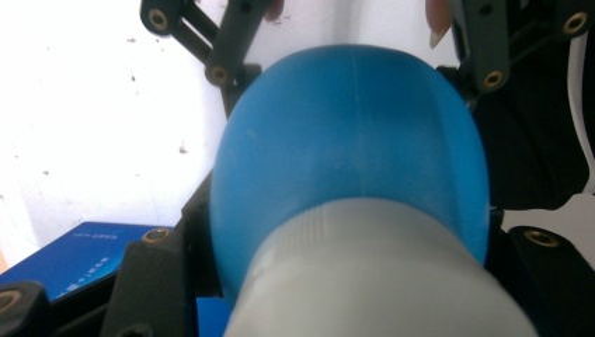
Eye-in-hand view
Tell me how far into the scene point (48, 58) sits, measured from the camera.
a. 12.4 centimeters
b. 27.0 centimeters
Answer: b
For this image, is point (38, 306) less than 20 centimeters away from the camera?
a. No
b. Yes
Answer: b
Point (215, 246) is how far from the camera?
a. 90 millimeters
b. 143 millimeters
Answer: a
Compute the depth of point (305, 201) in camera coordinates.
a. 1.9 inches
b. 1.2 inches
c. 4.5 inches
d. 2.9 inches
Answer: d
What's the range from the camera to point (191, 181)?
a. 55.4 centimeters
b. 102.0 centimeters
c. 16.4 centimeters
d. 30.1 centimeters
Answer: d
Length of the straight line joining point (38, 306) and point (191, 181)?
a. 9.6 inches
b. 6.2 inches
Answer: a
